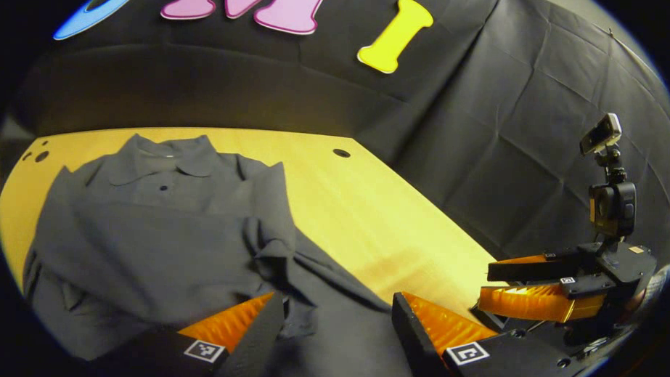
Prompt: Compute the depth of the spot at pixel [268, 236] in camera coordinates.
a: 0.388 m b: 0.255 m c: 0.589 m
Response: b

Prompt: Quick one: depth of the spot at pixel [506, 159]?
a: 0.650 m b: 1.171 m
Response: a

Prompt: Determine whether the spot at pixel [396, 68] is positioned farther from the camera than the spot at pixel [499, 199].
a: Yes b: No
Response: b

